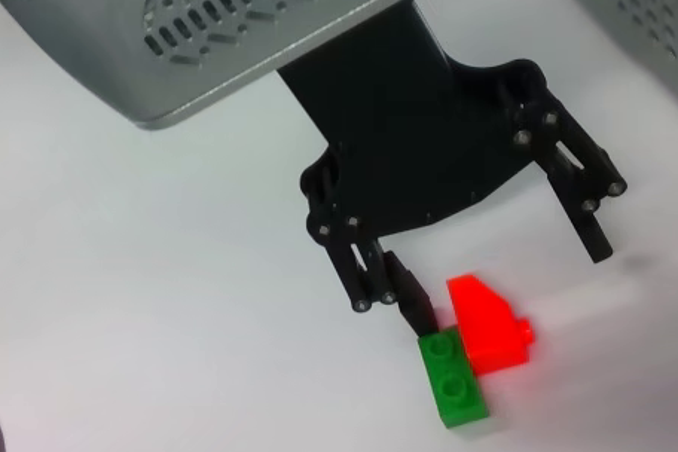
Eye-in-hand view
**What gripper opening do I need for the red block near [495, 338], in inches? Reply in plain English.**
0.8 in, roughly.

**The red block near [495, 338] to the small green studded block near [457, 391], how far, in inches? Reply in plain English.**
approx 0.9 in

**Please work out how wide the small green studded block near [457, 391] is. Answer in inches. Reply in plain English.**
I'd put it at 0.6 in.

